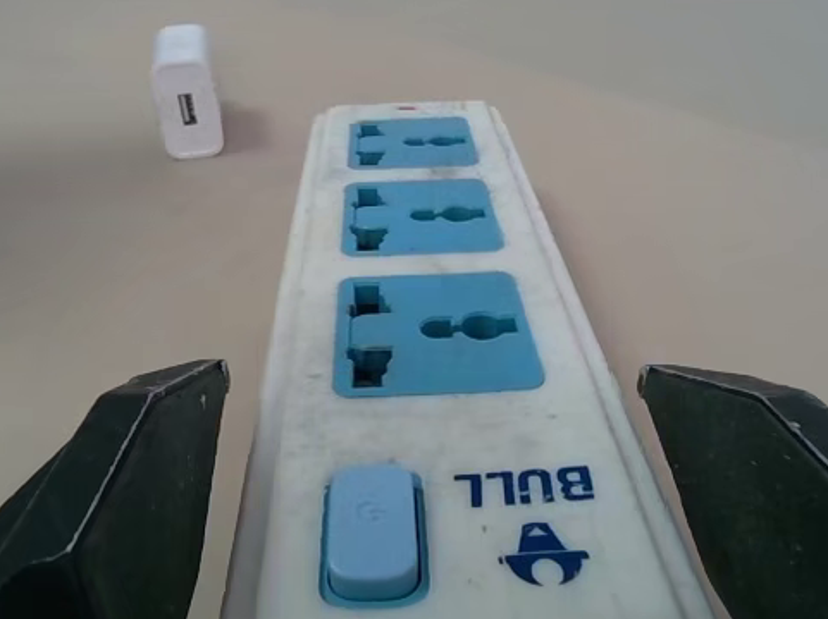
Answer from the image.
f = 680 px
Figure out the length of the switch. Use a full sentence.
Lengthwise, the switch comes in at around 1.7 centimetres.
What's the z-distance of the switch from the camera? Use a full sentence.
The range from the camera to the switch is 7.9 centimetres.
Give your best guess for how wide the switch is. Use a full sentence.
The real width of the switch is roughly 1.1 centimetres.
